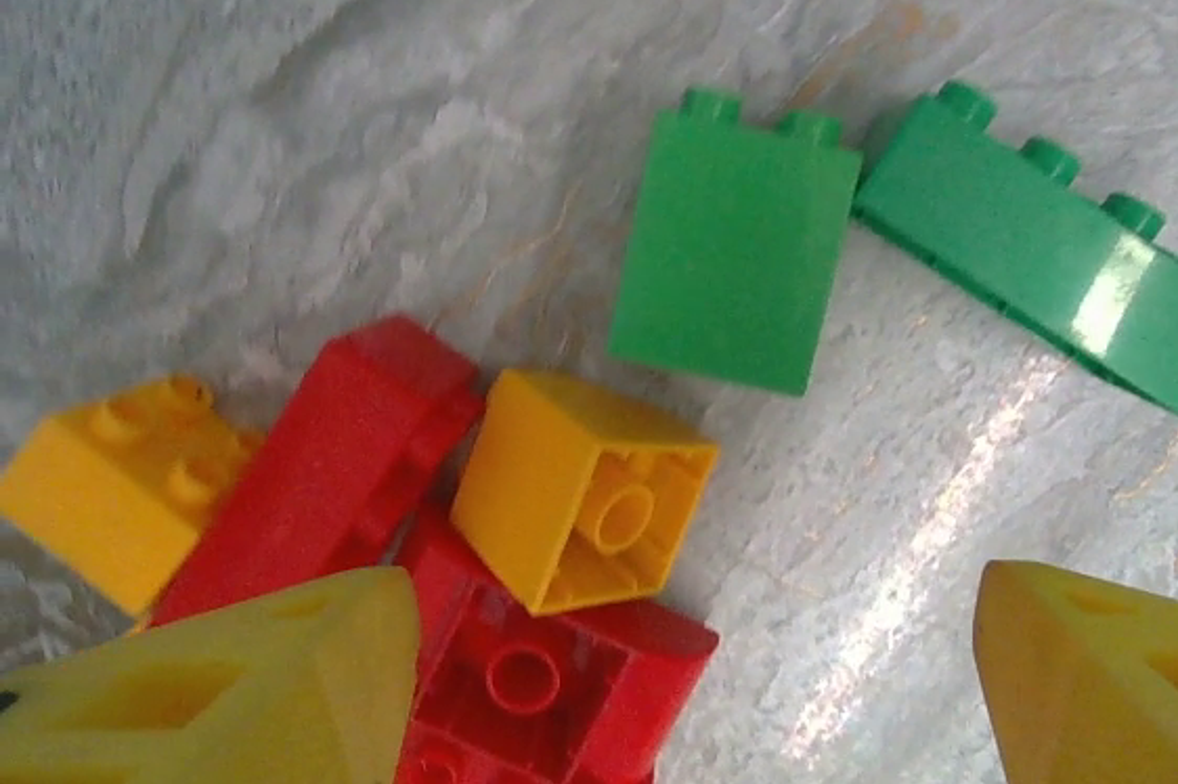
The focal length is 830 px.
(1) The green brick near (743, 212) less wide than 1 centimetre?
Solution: no
